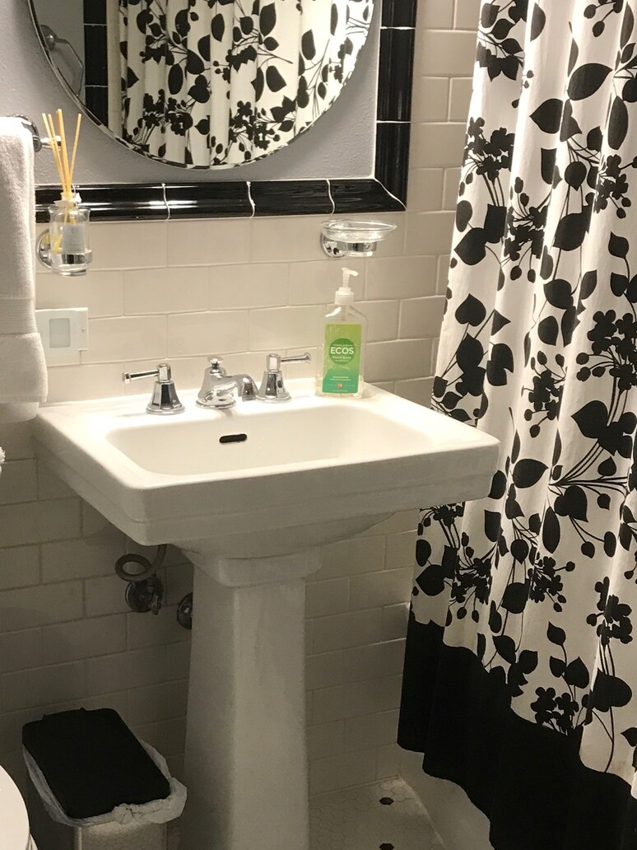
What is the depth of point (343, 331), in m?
2.365
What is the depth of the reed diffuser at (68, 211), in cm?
210.4
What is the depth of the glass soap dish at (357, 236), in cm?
233.4
